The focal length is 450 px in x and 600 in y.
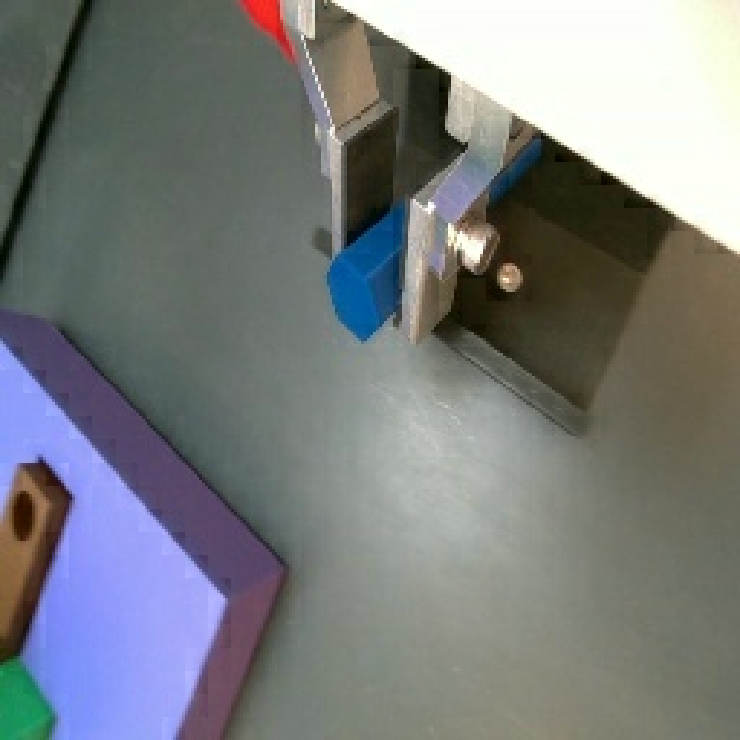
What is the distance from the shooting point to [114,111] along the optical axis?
317 millimetres

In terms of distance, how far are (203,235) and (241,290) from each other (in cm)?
4.1

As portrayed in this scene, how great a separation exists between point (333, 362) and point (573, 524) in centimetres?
12.8

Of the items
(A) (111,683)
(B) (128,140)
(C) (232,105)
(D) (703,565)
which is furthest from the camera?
(B) (128,140)

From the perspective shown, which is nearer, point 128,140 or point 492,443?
point 492,443

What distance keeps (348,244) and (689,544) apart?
16.1 cm

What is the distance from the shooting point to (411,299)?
0.131 metres

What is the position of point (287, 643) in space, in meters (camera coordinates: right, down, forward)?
(-0.039, 0.108, 0.240)

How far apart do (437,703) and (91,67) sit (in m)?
0.387

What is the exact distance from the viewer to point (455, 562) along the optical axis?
0.693 feet

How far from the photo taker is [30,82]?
326 millimetres

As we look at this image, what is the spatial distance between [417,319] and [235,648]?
16.3cm

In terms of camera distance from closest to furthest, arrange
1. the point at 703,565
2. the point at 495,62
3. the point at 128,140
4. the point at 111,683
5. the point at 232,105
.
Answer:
1. the point at 495,62
2. the point at 703,565
3. the point at 111,683
4. the point at 232,105
5. the point at 128,140

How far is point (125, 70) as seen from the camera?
0.315 metres

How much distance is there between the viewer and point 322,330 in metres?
0.245

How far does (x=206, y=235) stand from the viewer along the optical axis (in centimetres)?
27.9

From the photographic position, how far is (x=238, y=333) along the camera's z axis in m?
0.265

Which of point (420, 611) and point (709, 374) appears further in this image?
point (420, 611)

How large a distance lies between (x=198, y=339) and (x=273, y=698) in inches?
6.27

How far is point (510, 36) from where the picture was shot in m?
0.070

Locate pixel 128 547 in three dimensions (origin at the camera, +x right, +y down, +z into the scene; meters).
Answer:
(-0.112, 0.063, 0.216)

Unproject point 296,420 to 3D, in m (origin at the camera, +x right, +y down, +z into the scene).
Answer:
(-0.035, 0.019, 0.247)

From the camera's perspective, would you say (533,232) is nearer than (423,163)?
Yes
